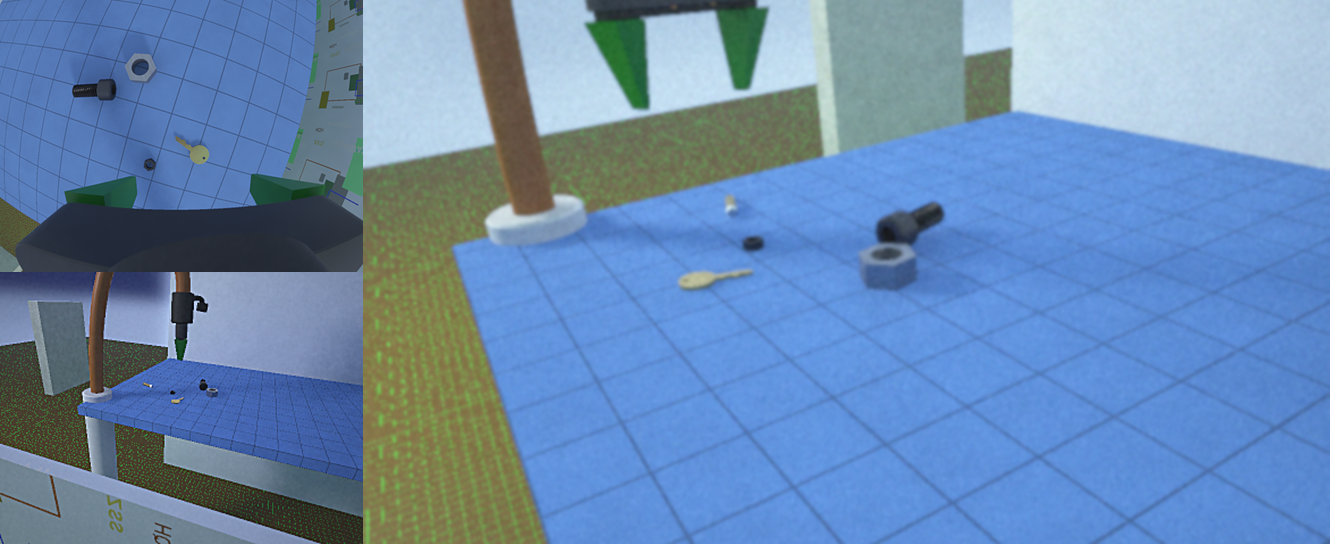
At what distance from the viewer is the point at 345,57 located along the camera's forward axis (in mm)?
478

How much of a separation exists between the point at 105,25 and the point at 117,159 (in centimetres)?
21.7

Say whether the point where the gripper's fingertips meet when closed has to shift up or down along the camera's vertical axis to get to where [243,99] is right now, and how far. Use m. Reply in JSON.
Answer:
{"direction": "up", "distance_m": 0.092}

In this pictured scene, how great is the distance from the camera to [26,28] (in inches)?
9.21

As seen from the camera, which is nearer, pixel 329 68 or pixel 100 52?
pixel 100 52

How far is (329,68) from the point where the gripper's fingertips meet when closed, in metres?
0.817

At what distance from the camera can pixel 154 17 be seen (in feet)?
0.809

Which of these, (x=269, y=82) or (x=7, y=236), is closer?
(x=269, y=82)

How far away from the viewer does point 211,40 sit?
0.254 meters

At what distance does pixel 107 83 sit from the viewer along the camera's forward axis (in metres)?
0.228

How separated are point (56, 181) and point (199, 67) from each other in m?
0.307

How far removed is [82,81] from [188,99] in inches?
6.57

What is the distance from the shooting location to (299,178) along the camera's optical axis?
63.3 cm

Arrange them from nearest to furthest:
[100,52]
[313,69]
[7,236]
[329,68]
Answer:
[100,52]
[329,68]
[313,69]
[7,236]

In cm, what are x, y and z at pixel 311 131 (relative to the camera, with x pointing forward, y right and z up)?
(63.7, 53.6, 2.0)

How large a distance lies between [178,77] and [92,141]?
0.163 metres

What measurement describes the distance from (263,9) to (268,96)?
0.160 meters

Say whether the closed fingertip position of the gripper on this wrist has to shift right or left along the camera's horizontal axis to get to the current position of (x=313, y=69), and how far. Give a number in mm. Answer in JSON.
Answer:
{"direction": "right", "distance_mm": 614}

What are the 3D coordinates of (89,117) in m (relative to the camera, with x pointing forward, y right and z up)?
(0.261, -0.141, 0.028)

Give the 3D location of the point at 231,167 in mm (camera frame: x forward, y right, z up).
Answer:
(277, 77, -49)

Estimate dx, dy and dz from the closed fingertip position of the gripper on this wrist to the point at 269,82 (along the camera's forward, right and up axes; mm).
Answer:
(130, 130, 121)

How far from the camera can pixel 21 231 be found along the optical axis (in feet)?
3.404

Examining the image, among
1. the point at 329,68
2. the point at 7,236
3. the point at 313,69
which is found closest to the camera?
the point at 329,68

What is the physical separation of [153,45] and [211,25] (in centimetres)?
9.6

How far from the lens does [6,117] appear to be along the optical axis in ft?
0.829

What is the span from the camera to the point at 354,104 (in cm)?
42.3
